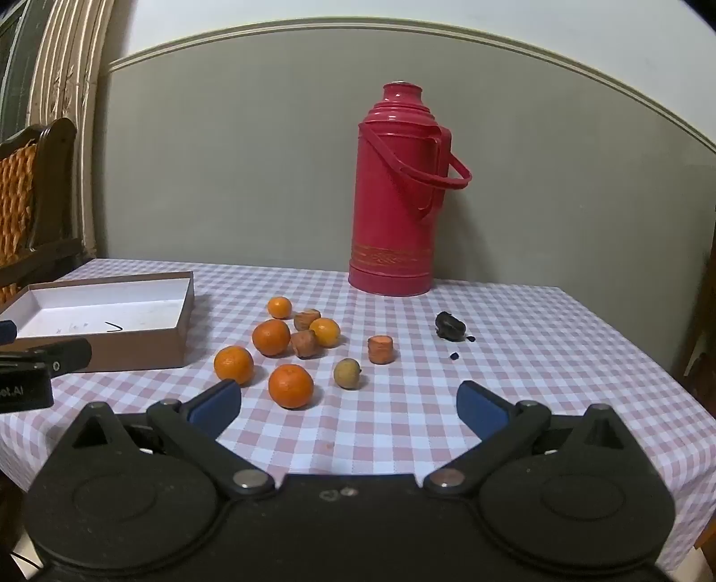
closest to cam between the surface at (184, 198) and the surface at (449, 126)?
The surface at (449, 126)
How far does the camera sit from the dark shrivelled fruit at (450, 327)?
40 centimeters
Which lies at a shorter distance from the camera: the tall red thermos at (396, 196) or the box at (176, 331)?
The box
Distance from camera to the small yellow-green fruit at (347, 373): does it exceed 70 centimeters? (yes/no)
No
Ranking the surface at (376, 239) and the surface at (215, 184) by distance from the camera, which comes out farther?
The surface at (215, 184)
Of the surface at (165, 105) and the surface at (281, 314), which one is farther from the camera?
The surface at (165, 105)
